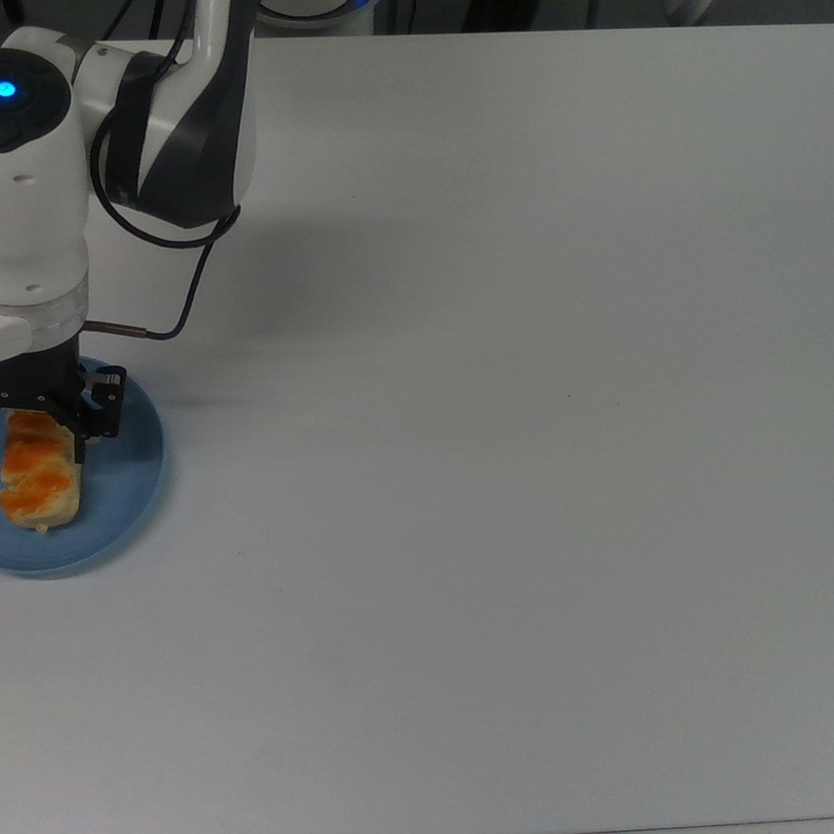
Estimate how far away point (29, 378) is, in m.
0.709
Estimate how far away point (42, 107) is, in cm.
56.4
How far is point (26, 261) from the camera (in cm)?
61.3
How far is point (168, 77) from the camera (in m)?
0.647
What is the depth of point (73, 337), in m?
0.715
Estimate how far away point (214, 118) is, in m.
0.641
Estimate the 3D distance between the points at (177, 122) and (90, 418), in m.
0.271
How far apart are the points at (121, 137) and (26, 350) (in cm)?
15.3
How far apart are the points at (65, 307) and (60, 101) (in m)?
0.143
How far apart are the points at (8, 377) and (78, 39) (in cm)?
22.7
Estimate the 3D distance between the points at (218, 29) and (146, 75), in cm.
5.3
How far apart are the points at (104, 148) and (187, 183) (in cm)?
5.4
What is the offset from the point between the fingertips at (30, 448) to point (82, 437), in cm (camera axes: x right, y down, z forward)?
5.1, -1.0, -3.1
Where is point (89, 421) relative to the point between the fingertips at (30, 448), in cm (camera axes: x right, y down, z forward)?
5.7, -2.3, -3.1
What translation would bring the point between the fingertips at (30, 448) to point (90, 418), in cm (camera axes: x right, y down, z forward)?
5.7, -2.5, -2.9
